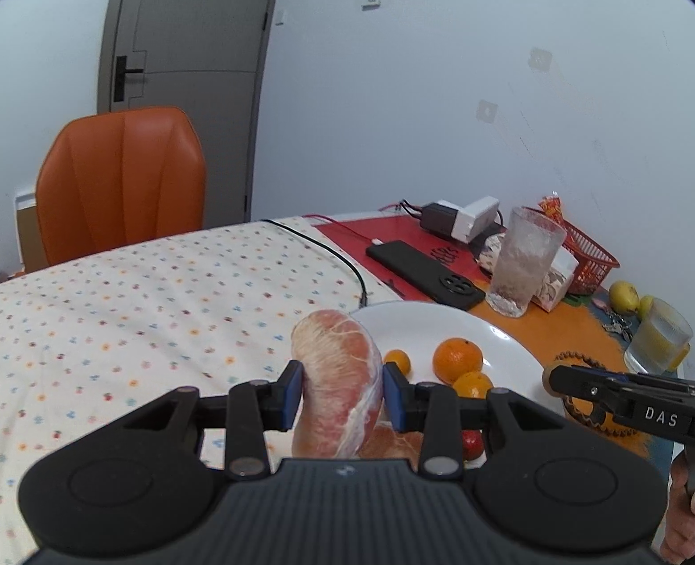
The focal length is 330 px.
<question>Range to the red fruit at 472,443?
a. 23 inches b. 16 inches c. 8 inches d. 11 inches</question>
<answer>c</answer>
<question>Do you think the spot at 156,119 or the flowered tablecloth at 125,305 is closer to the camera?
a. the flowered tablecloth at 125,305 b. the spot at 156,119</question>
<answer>a</answer>
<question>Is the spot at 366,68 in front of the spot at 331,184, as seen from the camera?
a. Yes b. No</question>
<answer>a</answer>
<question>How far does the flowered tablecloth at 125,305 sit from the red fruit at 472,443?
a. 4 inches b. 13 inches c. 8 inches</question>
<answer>b</answer>
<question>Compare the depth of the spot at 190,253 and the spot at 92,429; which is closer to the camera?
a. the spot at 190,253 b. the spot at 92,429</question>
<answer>b</answer>
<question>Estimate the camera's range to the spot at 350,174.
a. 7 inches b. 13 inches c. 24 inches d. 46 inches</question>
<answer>d</answer>
